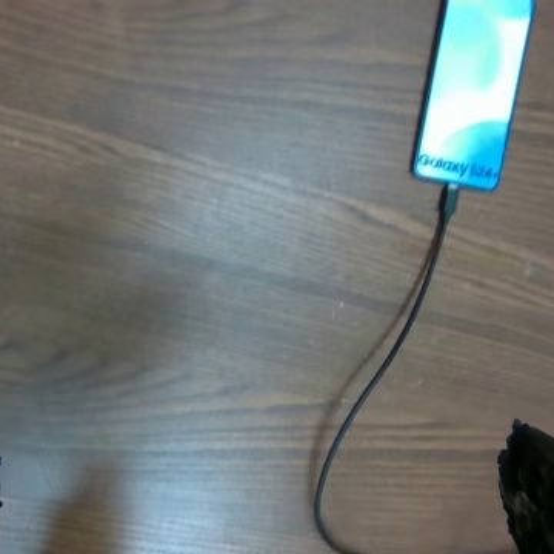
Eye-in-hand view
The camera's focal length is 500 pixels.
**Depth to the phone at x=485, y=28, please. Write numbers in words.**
thirty-nine centimetres

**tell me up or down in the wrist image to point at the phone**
up

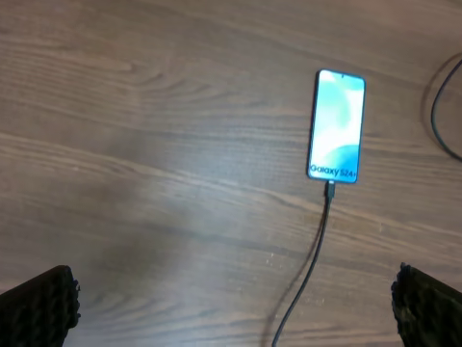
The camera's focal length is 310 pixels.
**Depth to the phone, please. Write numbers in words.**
forty-four centimetres

